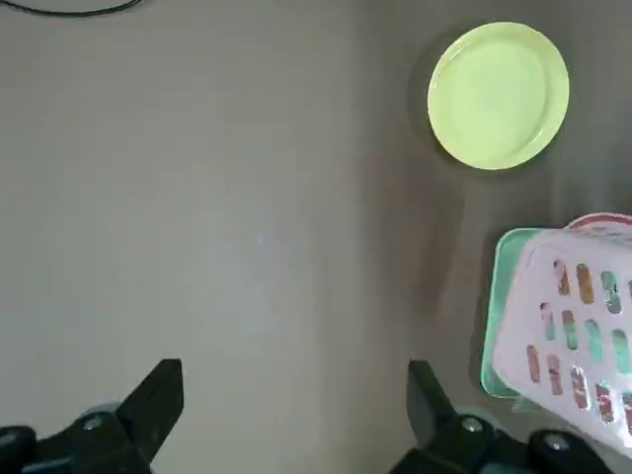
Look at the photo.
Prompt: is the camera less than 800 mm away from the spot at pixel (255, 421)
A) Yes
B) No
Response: A

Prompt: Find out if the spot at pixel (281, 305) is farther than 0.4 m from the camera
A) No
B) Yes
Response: B

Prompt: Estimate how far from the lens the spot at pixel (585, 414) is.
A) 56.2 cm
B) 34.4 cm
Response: B

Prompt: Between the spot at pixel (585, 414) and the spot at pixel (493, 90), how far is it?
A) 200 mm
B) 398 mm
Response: B

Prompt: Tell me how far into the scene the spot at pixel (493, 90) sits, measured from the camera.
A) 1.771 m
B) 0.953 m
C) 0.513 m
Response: C

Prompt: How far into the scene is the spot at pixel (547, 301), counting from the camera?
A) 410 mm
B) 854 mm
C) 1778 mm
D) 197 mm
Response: A

